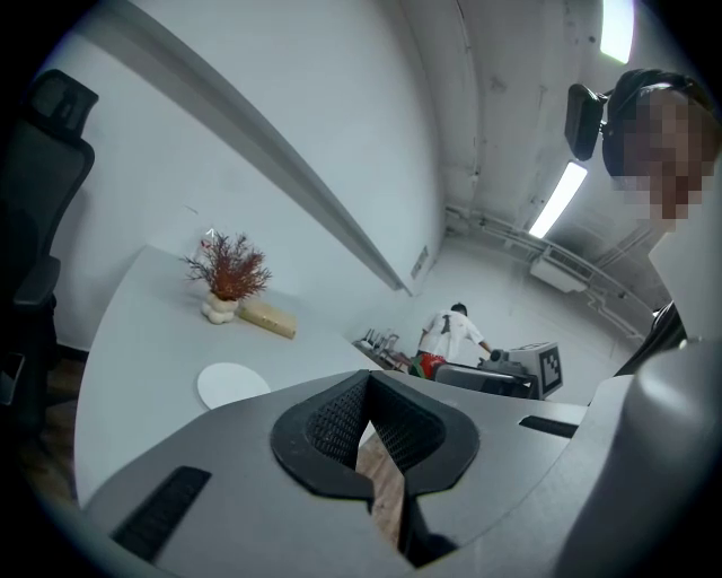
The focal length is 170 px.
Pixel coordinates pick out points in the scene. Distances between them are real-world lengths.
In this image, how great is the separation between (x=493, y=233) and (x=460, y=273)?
3.138 feet

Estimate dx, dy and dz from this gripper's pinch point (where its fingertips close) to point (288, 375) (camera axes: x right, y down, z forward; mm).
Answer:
(-220, 191, 316)

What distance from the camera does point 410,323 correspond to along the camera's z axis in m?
3.18

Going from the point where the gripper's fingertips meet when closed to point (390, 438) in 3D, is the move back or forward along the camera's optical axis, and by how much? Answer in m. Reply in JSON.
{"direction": "back", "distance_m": 0.031}

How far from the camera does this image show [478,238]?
2990 millimetres

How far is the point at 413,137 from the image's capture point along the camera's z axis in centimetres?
123.9

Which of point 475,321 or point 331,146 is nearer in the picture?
point 331,146

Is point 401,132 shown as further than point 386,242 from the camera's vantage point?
No

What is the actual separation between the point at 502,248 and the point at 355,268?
3.01m

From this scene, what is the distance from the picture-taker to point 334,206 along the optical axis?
1.14 m

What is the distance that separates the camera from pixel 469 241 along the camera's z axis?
309.0 centimetres

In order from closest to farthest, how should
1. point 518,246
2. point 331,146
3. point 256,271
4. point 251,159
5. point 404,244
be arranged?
point 256,271 → point 251,159 → point 331,146 → point 404,244 → point 518,246

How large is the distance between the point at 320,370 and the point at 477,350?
299.7 cm

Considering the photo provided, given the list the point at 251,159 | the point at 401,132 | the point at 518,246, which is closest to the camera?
the point at 251,159

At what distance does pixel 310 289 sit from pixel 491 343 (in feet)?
9.95

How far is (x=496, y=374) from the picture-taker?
154 millimetres

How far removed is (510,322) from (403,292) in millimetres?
2026

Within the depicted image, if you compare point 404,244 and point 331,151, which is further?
point 404,244

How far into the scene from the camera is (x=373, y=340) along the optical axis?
8.868 ft

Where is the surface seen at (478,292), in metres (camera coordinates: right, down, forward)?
(2.121, 0.086, 2.802)

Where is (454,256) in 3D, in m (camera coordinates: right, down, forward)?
(1.808, -0.632, 3.160)

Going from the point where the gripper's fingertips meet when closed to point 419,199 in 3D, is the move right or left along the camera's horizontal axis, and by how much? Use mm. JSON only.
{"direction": "right", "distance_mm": 638}

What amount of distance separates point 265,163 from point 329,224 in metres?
0.62

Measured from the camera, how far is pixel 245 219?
76.7cm

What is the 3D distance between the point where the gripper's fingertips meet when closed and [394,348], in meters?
3.28

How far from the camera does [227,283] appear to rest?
395 millimetres

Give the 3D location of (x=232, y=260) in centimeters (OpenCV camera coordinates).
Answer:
(-36.2, -7.8, 40.2)
